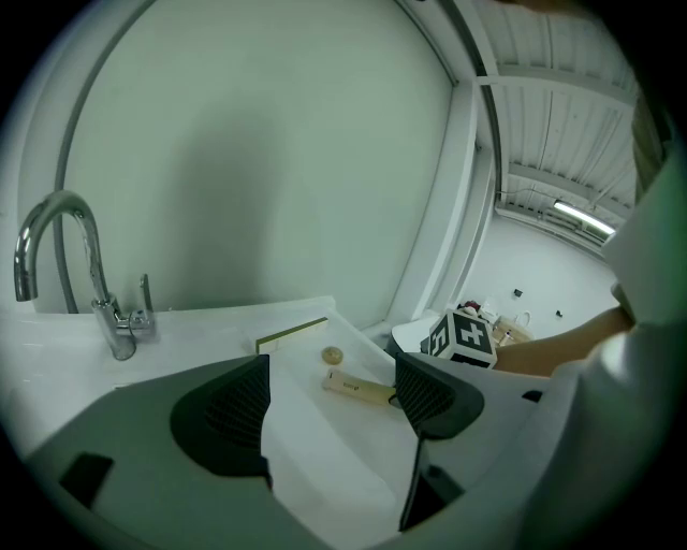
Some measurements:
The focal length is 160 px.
Seen from the camera, pixel x=391, y=281 lies at a depth of 102.9 centimetres.
The segment joining pixel x=391, y=281 and pixel x=220, y=235 has a length of 93.8 centimetres.
For pixel x=247, y=297 versus pixel x=247, y=349, closer to the camera is pixel x=247, y=349.
From where the picture was taken, pixel x=428, y=210 is about 97.1 centimetres away.
The range from the camera to pixel x=246, y=190 is 34.4 centimetres.
The Euclidean distance from pixel x=266, y=145 to pixel x=247, y=297 measures 42.6 centimetres.
